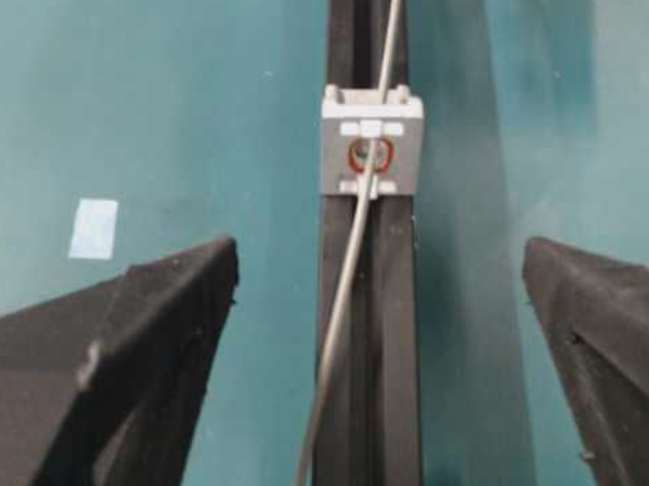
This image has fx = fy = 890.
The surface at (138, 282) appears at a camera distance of 11.5 cm.
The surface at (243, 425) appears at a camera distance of 20.0 cm.
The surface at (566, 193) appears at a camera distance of 23.1 cm.
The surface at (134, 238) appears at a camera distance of 22.5 cm.
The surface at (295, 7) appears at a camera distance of 26.6 cm.
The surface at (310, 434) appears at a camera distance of 16.0 cm.
